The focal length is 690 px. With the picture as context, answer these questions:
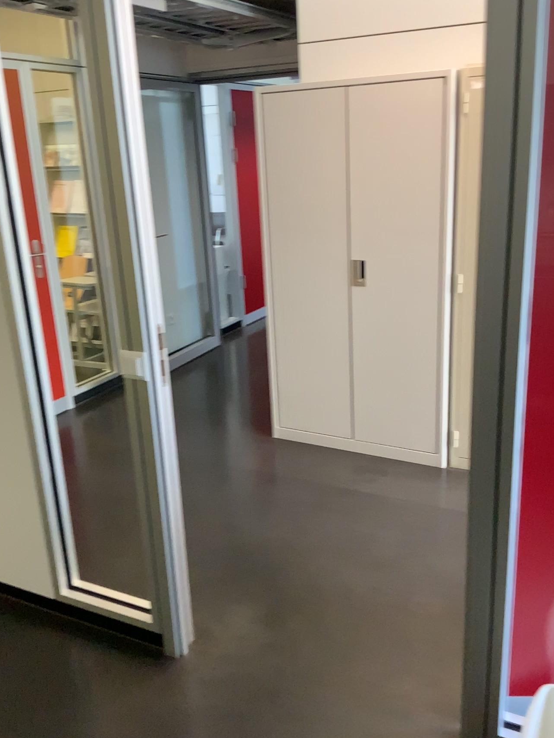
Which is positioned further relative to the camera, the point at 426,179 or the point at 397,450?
the point at 397,450

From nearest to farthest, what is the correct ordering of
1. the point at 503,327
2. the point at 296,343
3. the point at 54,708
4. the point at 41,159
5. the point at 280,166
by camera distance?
the point at 503,327 → the point at 54,708 → the point at 280,166 → the point at 296,343 → the point at 41,159

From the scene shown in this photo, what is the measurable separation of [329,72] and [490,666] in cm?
308

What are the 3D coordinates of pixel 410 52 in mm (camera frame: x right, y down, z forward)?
(681, -1620, 3455)

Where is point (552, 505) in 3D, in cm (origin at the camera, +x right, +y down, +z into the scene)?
(72, 35, 179)

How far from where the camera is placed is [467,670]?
180cm

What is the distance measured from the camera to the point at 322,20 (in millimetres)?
3607

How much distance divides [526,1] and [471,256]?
6.34 ft

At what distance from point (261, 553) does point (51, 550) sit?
83 cm

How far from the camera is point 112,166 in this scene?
1819mm

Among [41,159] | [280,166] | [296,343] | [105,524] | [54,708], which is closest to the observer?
[54,708]

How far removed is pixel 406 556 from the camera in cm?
276

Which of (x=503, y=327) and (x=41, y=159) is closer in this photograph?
(x=503, y=327)

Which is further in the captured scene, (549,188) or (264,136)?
(264,136)

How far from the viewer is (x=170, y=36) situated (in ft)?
14.5

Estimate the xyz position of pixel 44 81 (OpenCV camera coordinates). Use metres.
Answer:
(-1.40, -1.73, 4.11)

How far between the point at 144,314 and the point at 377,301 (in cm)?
171

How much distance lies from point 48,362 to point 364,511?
2.15 metres

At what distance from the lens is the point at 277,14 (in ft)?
13.2

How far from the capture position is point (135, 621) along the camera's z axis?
2.41 meters

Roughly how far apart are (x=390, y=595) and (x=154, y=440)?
3.56ft

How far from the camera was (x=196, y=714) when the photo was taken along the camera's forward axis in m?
2.07

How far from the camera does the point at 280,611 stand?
249 cm
